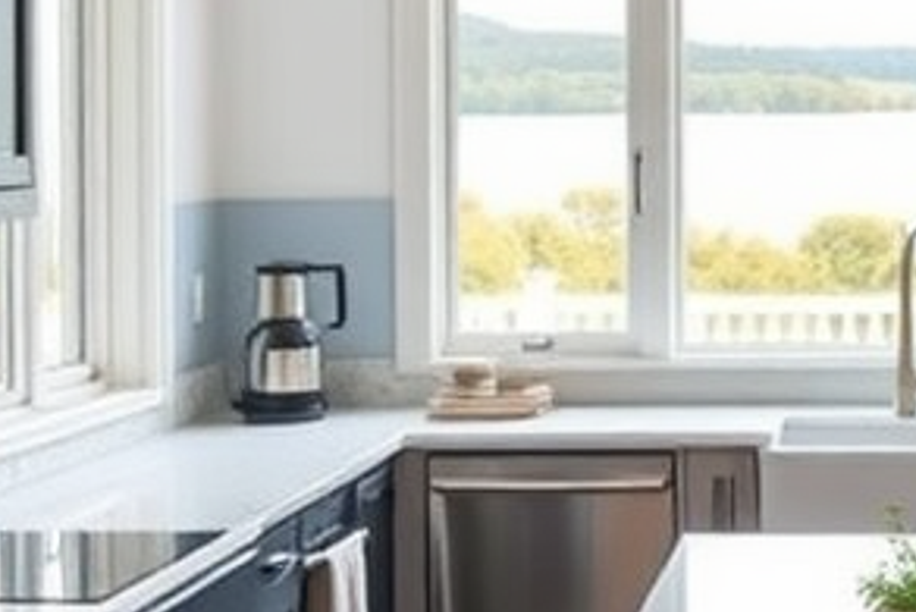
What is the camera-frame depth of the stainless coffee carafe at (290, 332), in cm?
608.2
